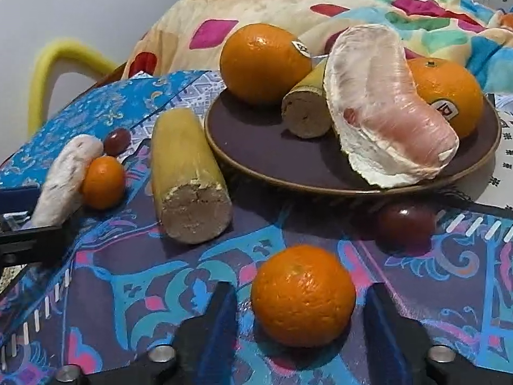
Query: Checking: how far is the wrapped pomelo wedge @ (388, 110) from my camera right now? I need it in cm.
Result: 14.5 cm
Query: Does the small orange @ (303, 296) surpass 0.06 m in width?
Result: nope
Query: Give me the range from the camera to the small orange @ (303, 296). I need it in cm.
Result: 10.1 cm
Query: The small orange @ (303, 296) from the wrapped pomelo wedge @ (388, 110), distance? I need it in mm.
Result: 95 mm
